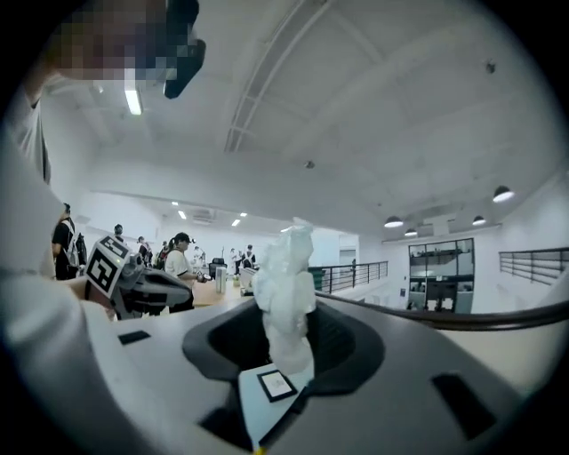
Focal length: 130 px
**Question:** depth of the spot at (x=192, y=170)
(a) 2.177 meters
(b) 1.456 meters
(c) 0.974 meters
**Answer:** (a) 2.177 meters

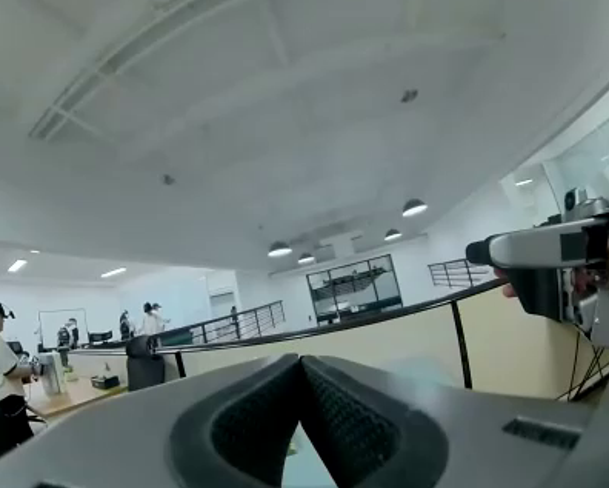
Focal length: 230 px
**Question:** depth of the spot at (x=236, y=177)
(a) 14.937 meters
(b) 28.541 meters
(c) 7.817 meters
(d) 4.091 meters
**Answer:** (d) 4.091 meters

